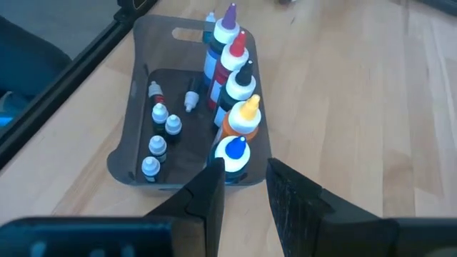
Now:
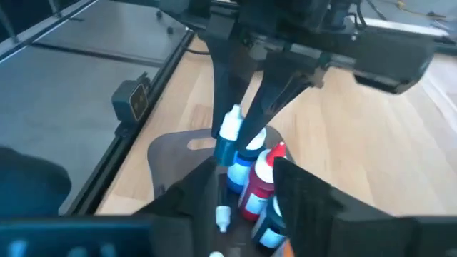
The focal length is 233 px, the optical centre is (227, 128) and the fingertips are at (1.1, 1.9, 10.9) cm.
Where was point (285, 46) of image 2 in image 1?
out of view
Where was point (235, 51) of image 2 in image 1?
out of view
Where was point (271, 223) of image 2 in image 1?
[223, 102]
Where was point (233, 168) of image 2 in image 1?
[208, 60]
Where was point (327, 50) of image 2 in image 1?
out of view
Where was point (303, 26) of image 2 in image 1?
out of view
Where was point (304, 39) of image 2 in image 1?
out of view
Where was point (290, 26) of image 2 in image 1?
out of view
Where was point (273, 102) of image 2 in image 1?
out of view
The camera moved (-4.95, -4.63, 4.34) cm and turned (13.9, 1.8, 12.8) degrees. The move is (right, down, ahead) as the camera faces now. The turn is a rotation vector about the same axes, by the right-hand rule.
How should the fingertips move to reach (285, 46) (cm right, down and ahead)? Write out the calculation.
In image 1: out of view, so can't triangulate
Depth by eye ≈ 14.7 cm
Right of the camera = (x - centre x) × depth / focal length = (285 - 227) × 14.7 / 233 = 3.7 cm
Down from the camera = (y - centre y) × depth / focal length = (46 - 128) × 14.7 / 233 = -5.2 cm
Offset = (right, down, depth) - fingertips = (3.7, -5.2, 14.7) - (1.1, 1.9, 10.9) = (2.6, -7.1, 3.8) cm
Would the fingertips close on that exact spot? no
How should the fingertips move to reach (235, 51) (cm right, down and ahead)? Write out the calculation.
In image 1: out of view, so can't triangulate
Depth by eye ≈ 16.5 cm
Right of the camera = (x - centre x) × depth / focal length = (235 - 227) × 16.5 / 233 = 0.6 cm
Down from the camera = (y - centre y) × depth / focal length = (51 - 128) × 16.5 / 233 = -5.5 cm
Offset = (right, down, depth) - fingertips = (0.6, -5.5, 16.5) - (1.1, 1.9, 10.9) = (-0.5, -7.4, 5.6) cm
Would the fingertips close on that exact spot? no
